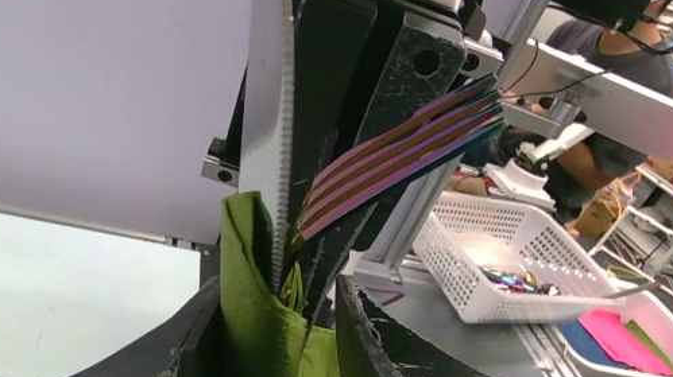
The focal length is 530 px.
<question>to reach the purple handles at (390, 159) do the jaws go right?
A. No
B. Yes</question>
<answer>B</answer>
